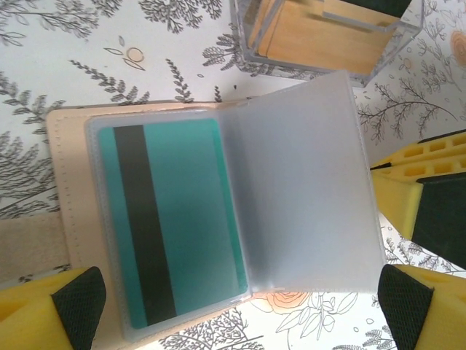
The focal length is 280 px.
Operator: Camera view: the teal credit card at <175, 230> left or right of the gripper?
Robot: Left
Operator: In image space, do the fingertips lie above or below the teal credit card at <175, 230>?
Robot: Below
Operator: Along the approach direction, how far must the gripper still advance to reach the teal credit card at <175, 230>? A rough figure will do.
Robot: 0.03 m
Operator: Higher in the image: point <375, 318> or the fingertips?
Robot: The fingertips
